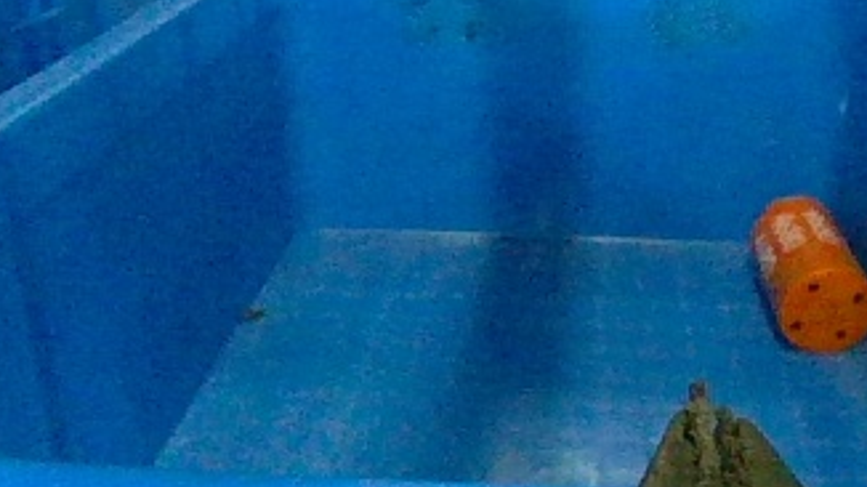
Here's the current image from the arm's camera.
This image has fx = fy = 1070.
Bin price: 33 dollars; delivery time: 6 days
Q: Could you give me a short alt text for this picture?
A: An orange cylindrical object lies on its side in a blue container, with the tip of a gripper at the bottom edge.
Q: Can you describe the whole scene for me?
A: The view looks down into a blue container with smooth walls and a flat, lighter-looking floor crossed by a dark shadow. An orange cylinder with pale markings and small dark spots on its end lies at the right. The pointed, dull greenish-brown tip of a gripper pokes in from the bottom edge.
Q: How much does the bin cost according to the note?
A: 33 dollars
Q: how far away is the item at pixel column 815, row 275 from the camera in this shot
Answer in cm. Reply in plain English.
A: Looks like 47.7cm.
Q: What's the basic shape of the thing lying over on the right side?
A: Roughly a cylinder
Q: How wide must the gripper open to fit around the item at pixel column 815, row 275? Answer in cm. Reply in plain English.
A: About 4.5cm across.
